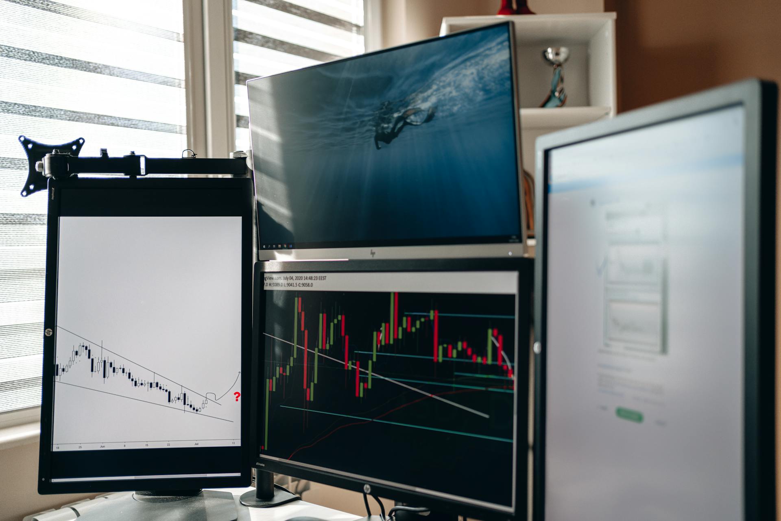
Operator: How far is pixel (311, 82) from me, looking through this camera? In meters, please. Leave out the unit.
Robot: 1.221
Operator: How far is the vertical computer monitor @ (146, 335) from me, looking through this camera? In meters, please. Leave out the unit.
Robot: 1.246
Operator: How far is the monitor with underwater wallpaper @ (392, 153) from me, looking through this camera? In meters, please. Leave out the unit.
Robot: 1.147
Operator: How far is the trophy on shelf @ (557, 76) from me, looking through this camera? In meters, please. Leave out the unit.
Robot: 2.165
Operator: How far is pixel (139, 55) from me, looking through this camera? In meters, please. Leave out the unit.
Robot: 1.696
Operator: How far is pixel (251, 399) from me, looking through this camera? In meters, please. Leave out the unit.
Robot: 1.252
